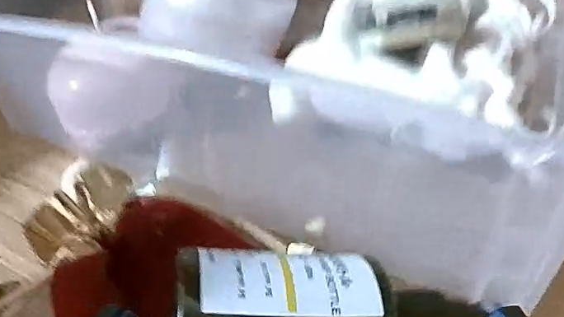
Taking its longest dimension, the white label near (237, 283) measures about 1.6 in.
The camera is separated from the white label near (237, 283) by 4.4 in.
